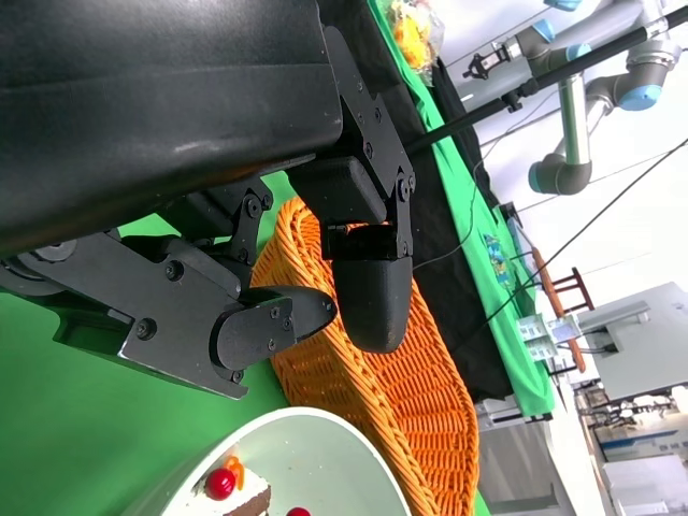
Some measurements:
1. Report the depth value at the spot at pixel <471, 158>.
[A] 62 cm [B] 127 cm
B
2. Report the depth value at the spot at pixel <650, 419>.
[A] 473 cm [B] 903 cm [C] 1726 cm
A
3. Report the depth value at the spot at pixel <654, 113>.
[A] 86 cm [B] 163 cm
B
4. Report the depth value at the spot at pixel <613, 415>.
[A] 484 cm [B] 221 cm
A
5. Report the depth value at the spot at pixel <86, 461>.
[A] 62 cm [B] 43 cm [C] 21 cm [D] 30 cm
C
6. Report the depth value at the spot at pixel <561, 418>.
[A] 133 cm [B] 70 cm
A
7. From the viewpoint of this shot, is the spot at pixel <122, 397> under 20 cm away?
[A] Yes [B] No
B
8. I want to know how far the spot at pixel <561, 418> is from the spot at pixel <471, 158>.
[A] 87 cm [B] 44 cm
A
